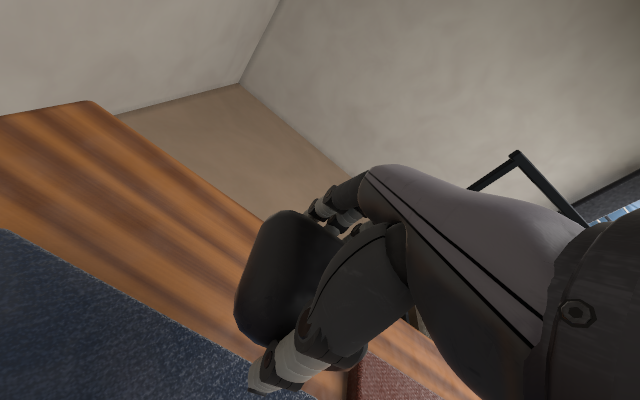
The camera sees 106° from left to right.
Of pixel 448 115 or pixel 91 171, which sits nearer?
pixel 91 171

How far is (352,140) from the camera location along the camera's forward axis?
2.677m

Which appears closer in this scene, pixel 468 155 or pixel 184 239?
pixel 184 239

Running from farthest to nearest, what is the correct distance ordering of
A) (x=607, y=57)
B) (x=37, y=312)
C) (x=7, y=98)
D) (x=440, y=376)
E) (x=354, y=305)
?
(x=607, y=57) → (x=7, y=98) → (x=440, y=376) → (x=37, y=312) → (x=354, y=305)

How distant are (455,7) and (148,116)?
2438mm

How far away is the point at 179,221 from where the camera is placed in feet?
1.088

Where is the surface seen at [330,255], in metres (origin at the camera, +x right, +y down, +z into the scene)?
(0.007, 0.036, 0.157)

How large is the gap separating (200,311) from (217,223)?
13.0cm

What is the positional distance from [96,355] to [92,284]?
58 millimetres

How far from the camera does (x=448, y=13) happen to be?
77.89 inches

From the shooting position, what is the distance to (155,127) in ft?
4.812

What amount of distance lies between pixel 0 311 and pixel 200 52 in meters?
1.913

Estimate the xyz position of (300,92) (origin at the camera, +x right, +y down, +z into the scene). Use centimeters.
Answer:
(-20.3, -111.8, 250.8)

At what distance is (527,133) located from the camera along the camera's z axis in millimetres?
2333

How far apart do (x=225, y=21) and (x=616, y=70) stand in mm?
3099

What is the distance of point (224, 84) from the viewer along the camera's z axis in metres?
2.309

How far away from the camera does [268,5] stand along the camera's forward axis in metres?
2.015

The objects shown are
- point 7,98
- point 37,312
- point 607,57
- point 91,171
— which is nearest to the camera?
point 37,312

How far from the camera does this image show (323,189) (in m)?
2.295

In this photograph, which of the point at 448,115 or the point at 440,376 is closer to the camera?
the point at 440,376

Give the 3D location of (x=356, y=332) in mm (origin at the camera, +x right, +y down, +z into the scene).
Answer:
(12, 44, 79)

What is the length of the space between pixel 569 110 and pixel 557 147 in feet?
1.145

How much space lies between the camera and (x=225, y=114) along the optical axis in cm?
203.9
